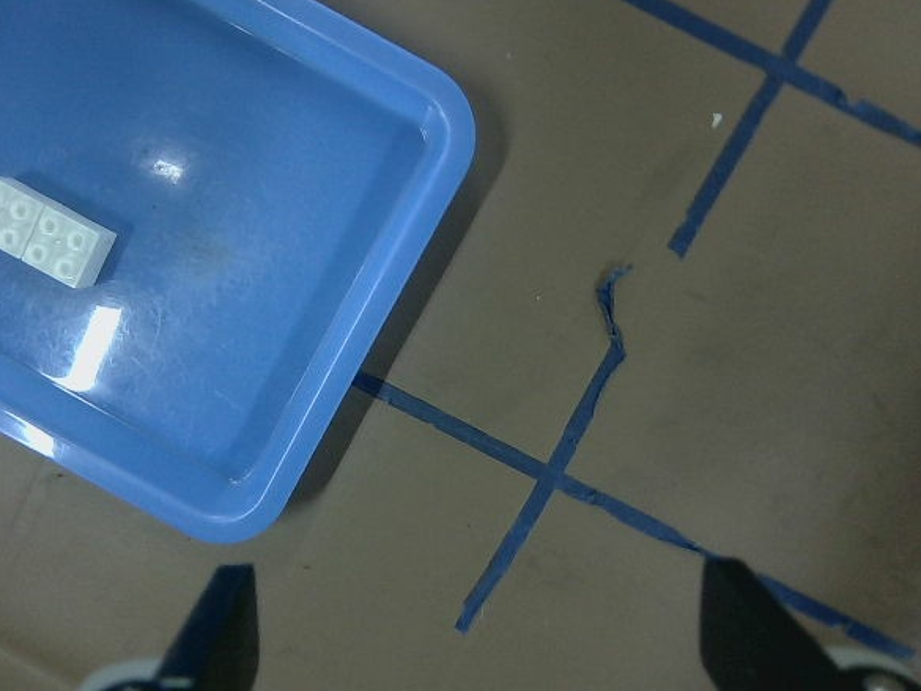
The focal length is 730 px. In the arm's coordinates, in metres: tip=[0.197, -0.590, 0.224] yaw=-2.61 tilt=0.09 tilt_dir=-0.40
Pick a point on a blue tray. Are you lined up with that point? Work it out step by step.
Blue tray: pixel (271, 156)
Going straight down, the gripper lands at: (467, 403)
Offset right in the picture: about -0.099 m
Offset up in the picture: about 0.134 m
Picture right, in the arm's axes = (cos(yaw), sin(yaw)) = (cos(-2.61), sin(-2.61)) = (-0.862, -0.507)
Picture up, in the arm's axes = (-sin(yaw), cos(yaw)) = (0.507, -0.862)
Move = offset right * picture right + offset up * picture up = -0.099 * (-0.862, -0.507) + 0.134 * (0.507, -0.862) = (0.153, -0.065) m
Target = tip + move = (0.197, -0.590) + (0.153, -0.065) = (0.350, -0.655) m
Distance to move = sqrt(0.153^2 + (-0.065)^2) = 0.166 m
Lined up (within 0.02 m)? 0.166 >= 0.02, so no
